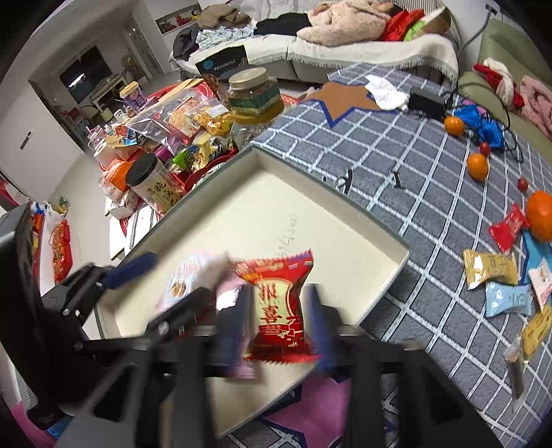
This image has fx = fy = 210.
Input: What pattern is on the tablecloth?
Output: It has a dark grid of squares with pale lines and some star shapes.
Input: Estimate how far from the lens the spot at pixel 194,82 is. Measure in m. Answer in a sentence.
Output: Measured from the camera, the spot at pixel 194,82 is 0.831 m away.
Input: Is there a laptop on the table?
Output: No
Input: For this image, determine the depth of the spot at pixel 209,296. Measure in m. Answer in a sentence.
Output: The depth of the spot at pixel 209,296 is 0.137 m.
Input: Is the red snack packet at 279,310 farther from the camera than the spot at pixel 226,179, or is it the other way around? Answer in a sentence.
Output: For the red snack packet at 279,310 versus the spot at pixel 226,179, the deeper object is the spot at pixel 226,179.
Input: If you measured from the camera, would the shallow cream tray at 262,192 or the spot at pixel 431,374 be closer? Answer in a sentence.
Output: Of the shallow cream tray at 262,192 and the spot at pixel 431,374, the lower depth value goes to the spot at pixel 431,374.
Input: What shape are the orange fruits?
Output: Round
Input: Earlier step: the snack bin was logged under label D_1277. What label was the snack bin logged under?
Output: D_1277
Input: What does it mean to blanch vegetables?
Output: Boil briefly, then cool in ice water
